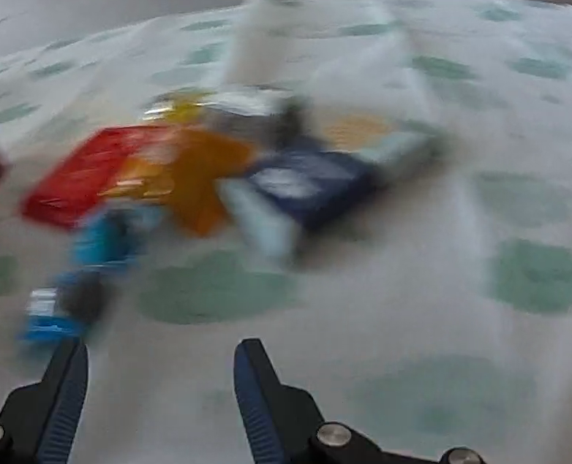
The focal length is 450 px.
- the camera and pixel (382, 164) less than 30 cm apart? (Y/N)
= Y.
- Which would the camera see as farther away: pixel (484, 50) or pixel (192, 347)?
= pixel (484, 50)
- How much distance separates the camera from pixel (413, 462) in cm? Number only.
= 8.0
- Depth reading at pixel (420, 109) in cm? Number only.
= 30.0
